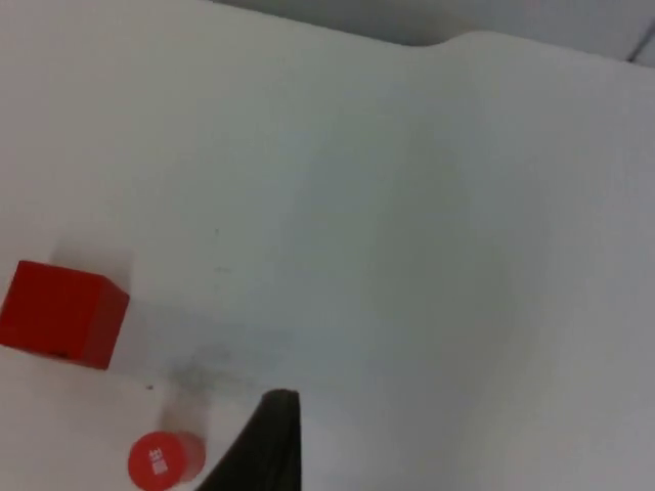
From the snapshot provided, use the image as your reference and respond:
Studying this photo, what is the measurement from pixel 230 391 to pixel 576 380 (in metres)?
0.214

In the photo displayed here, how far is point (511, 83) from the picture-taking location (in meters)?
0.459

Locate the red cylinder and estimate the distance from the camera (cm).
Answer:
[163, 460], 31.0 cm

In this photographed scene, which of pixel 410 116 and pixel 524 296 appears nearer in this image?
pixel 524 296

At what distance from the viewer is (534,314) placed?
1.320ft

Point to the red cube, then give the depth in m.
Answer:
(61,312), 0.344 m

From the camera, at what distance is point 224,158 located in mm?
434

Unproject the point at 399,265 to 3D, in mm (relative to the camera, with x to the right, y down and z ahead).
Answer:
(49, 2, 411)

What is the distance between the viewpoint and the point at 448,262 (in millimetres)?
413

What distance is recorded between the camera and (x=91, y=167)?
0.430 m

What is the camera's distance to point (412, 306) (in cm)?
40.2

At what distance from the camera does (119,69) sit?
1.496 feet

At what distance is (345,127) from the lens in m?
0.445

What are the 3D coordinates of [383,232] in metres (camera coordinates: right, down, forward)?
(0.038, -0.020, 0.419)

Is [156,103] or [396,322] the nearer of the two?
[396,322]

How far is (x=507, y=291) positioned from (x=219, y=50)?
0.883 ft

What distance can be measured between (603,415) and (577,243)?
11.2 cm

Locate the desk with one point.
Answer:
(409, 205)

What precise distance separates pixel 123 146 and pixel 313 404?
8.68 inches
